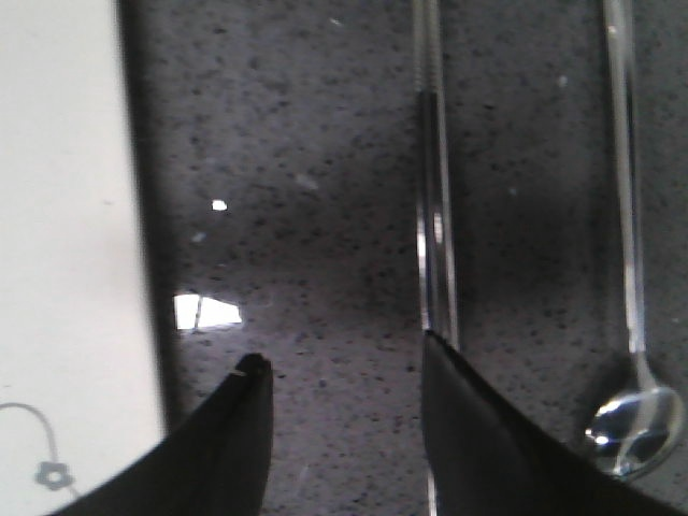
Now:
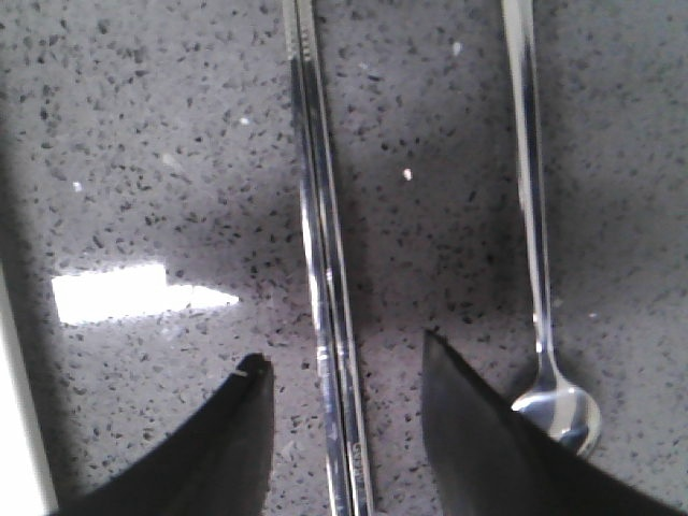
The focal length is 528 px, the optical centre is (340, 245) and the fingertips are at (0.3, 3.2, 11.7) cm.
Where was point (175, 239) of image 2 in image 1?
[301, 251]
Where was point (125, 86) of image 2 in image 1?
[269, 115]
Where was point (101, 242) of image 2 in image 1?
[235, 254]
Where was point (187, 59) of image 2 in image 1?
[325, 91]
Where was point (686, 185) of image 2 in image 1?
out of view
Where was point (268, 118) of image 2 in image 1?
[391, 142]
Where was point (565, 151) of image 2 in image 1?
[655, 171]
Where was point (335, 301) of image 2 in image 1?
[442, 307]
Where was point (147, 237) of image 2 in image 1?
[276, 249]
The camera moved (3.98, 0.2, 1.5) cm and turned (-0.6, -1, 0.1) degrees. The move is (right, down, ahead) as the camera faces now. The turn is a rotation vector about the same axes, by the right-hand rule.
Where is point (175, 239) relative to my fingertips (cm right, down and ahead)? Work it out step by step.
Same point in image 1: (301, 251)
Lens distortion: small
Without the rotation = (301, 251) rotated by (0.6, 1, -0.1) degrees = (310, 246)
Parallax in x = 310 − 175 = 135 px
Pixels from centre = 310 − 340 = -30 px
Depth = (focal length × move right − pixels from centre × move ahead) ÷ parallax = (528 × 3.98 − (-30) × 1.5) ÷ 135 = (2101.44 − (-45)) ÷ 135 = 2146.44 ÷ 135 = 15.9 cm
Right of the camera = (x − centre x) × depth ÷ focal length = (175 − 340) × 15.9 ÷ 528 = -5.0 cm
Down from the camera = (y − centre y) × depth ÷ focal length = (239 − 245) × 15.9 ÷ 528 = -0.2 cm
Offset = (right, down, depth) − fingertips = (-5.0, -0.2, 15.9) − (0.3, 3.2, 11.7) = (-5.3, -3.4, 4.2) cm
Between the fingers? no
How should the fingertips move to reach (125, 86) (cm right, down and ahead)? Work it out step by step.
Same point in image 1: (269, 115)
Lens distortion: small
Without the rotation = (269, 115) rotated by (0.6, 1, -0.1) degrees = (278, 110)
Parallax in x = 278 − 125 = 153 px
Pixels from centre = 278 − 340 = -62 px
Depth = (focal length × move right − pixels from centre × move ahead) ÷ parallax = (528 × 3.98 − (-62) × 1.5) ÷ 153 = (2101.44 − (-93)) ÷ 153 = 2194.44 ÷ 153 = 14.3 cm
Right of the camera = (x − centre x) × depth ÷ focal length = (125 − 340) × 14.3 ÷ 528 = -5.8 cm
Down from the camera = (y − centre y) × depth ÷ focal length = (86 − 245) × 14.3 ÷ 528 = -4.3 cm
Offset = (right, down, depth) − fingertips = (-5.8, -4.3, 14.3) − (0.3, 3.2, 11.7) = (-6.1, -7.5, 2.6) cm
Between the fingers? no
